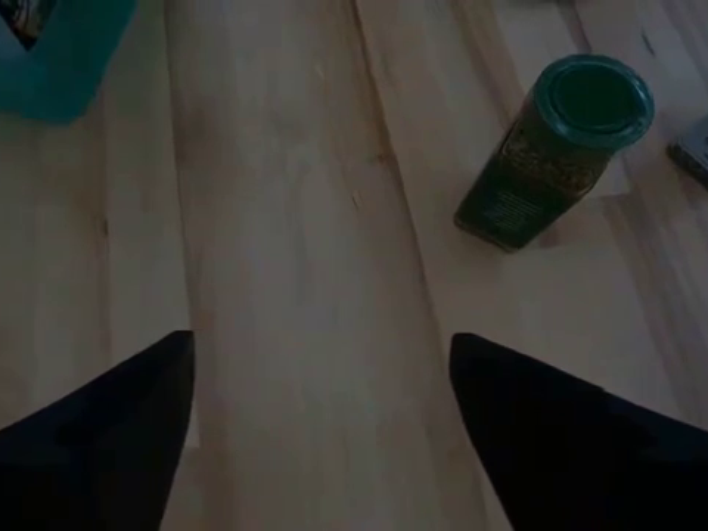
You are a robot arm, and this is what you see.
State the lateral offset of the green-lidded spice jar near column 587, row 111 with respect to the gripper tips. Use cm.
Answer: 10.7 centimeters to the right
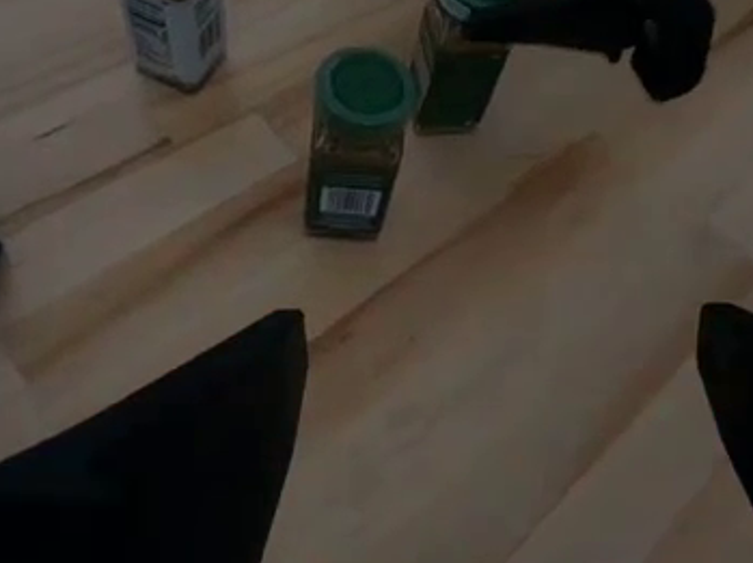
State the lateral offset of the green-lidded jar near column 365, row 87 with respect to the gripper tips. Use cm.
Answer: 4.4 centimeters to the left
